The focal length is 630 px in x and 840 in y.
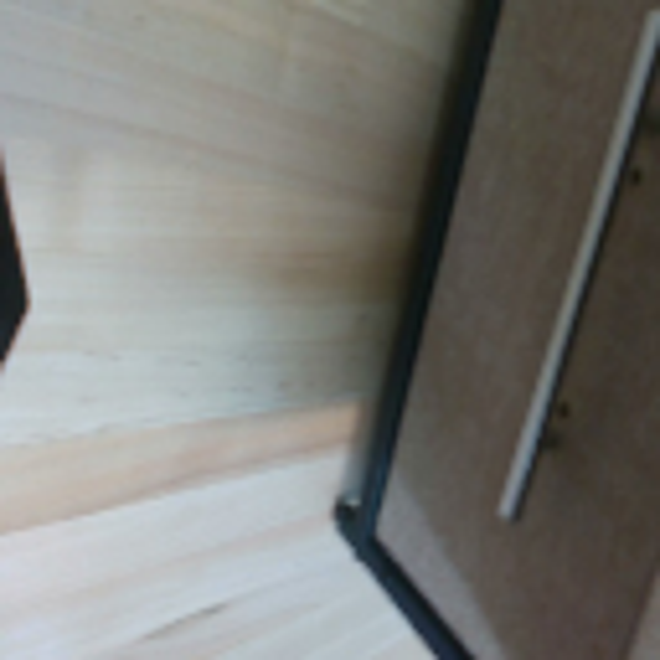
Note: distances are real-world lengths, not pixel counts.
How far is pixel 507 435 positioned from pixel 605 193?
121 millimetres

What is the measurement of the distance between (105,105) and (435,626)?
0.314 metres

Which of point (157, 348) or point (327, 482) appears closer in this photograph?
point (157, 348)

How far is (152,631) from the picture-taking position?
395mm

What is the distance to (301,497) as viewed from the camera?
1.487 ft

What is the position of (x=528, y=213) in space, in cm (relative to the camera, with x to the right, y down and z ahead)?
(11.8, -5.1, 38.2)

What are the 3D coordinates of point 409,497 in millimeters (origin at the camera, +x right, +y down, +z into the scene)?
(55, 88, 443)

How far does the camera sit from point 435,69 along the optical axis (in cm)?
40.8

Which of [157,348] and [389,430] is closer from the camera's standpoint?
[157,348]

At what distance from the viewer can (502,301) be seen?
0.395m

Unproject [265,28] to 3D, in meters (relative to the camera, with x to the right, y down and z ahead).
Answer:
(-0.032, -0.112, 0.318)

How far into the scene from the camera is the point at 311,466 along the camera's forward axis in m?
0.450

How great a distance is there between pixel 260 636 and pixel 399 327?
199 millimetres

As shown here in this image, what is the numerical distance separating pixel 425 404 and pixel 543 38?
7.32 inches

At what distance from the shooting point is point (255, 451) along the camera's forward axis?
0.407 m

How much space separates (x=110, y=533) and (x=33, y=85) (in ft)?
0.602

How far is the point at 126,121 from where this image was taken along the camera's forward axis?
28.6 centimetres

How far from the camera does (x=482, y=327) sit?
405 millimetres

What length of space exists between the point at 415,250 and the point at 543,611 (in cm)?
19.3

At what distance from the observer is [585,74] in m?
0.360
